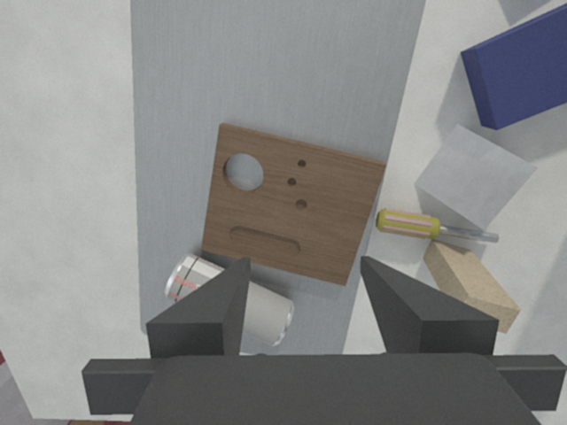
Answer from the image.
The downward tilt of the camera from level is 68°.
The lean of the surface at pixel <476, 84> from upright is 0°.
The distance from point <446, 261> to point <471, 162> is 93 mm.
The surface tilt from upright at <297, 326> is 90°.
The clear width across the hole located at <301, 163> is 8 mm.
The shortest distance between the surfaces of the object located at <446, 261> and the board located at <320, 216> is 71 mm.
